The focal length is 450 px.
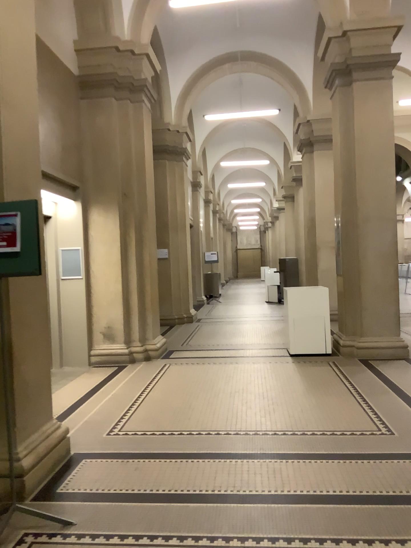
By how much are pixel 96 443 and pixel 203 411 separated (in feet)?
3.52

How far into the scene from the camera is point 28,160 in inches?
122

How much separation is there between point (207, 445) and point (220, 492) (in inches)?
29.0

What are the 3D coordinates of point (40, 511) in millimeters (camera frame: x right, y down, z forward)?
(-949, 1371, 2604)

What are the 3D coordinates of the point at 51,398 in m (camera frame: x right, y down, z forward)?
(-1.23, 1.00, 3.60)

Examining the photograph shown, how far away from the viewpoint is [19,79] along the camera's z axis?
9.78 feet

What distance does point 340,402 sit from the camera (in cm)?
436

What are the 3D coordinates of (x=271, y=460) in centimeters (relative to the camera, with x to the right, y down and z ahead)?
(47, 135, 327)

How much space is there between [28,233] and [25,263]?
16 centimetres

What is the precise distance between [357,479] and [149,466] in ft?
4.63

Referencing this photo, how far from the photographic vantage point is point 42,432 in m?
3.25

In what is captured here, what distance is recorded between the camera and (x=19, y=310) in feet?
9.77

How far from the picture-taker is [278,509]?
2613 millimetres

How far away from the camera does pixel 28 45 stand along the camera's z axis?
3.07 m

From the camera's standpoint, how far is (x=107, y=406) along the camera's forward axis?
15.0 ft

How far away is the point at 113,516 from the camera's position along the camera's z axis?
2615 mm

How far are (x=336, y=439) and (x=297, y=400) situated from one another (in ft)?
2.98
